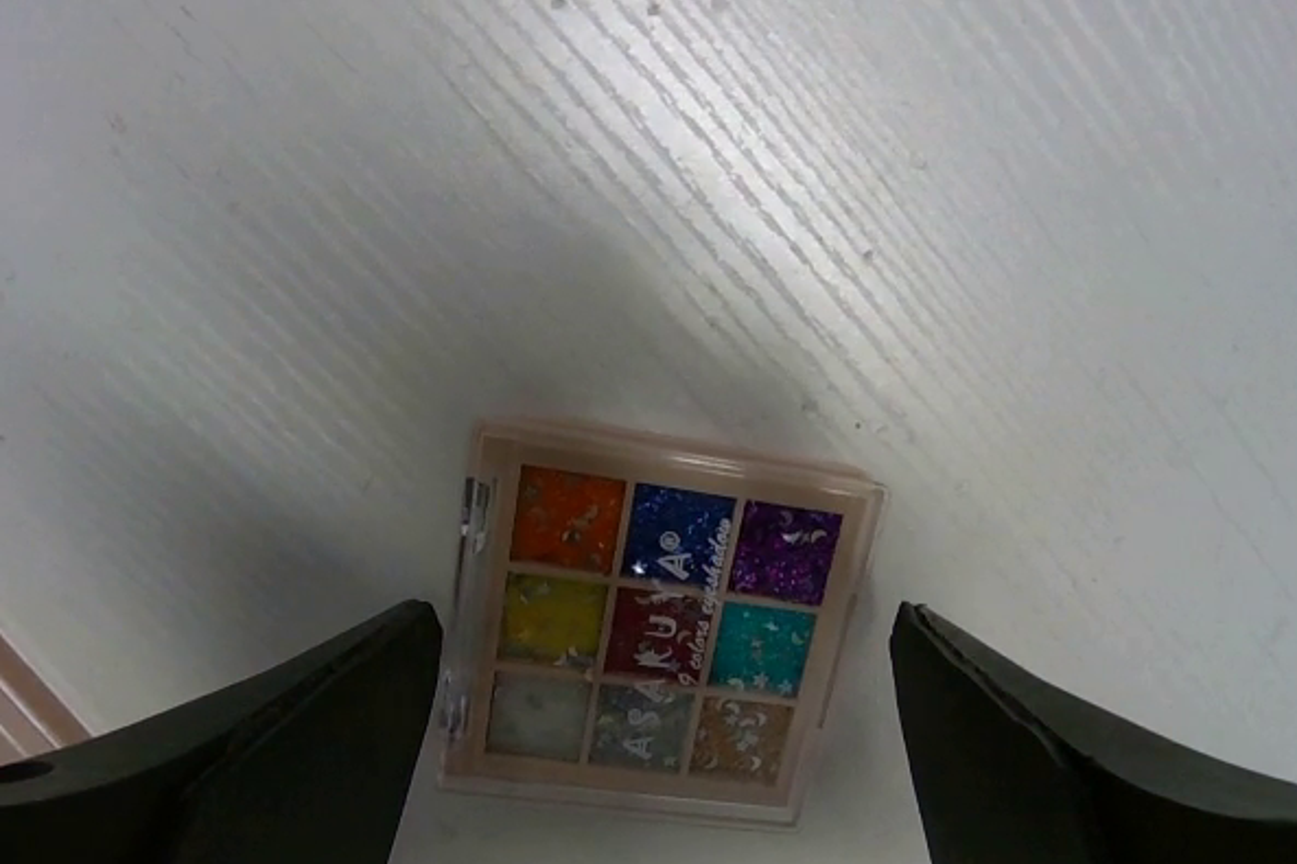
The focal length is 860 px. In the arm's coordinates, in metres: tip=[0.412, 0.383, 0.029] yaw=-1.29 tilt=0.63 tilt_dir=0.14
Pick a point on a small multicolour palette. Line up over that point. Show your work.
Small multicolour palette: pixel (659, 587)
Where the gripper would land: (661, 608)
Gap right in the picture: about -0.001 m
Gap up in the picture: about 0.004 m
Picture right, in the arm's axes = (cos(yaw), sin(yaw)) = (cos(-1.29), sin(-1.29)) = (0.277, -0.961)
Picture up, in the arm's axes = (-sin(yaw), cos(yaw)) = (0.961, 0.277)
Move = gap right * picture right + gap up * picture up = -0.001 * (0.277, -0.961) + 0.004 * (0.961, 0.277) = (0.004, 0.002) m
Target = tip + move = (0.412, 0.383) + (0.004, 0.002) = (0.416, 0.385) m
Distance to move = sqrt(0.004^2 + 0.002^2) = 0.004 m
Lined up to begin with (within 0.02 m)? 0.004 < 0.02, so yes
